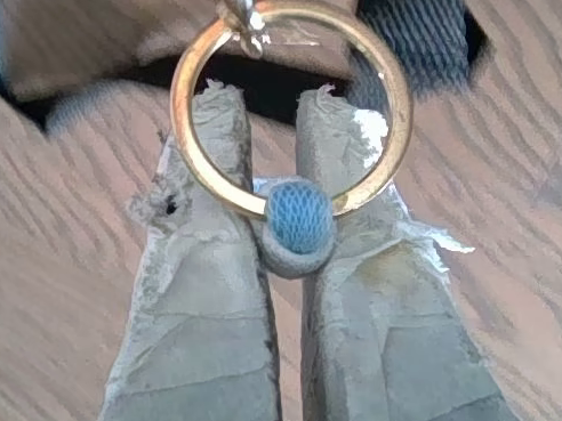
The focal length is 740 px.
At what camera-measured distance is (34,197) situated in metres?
0.36

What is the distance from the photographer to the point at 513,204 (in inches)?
10.96

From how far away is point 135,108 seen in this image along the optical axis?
0.32 meters

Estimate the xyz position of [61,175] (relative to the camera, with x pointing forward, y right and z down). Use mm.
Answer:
(346, -107, -17)

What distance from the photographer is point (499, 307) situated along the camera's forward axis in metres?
0.30

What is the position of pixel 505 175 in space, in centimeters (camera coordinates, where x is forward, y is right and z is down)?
(27.6, 8.0, -1.3)

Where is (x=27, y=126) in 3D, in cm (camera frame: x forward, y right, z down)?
(34.1, -12.3, -4.1)

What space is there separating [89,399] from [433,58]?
311mm

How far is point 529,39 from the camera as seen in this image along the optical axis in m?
0.26

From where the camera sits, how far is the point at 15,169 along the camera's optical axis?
0.35m

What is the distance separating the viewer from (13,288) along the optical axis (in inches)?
15.21

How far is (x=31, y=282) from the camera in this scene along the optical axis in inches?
14.96

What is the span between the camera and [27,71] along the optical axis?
32.7 centimetres

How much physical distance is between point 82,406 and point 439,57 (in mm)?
320
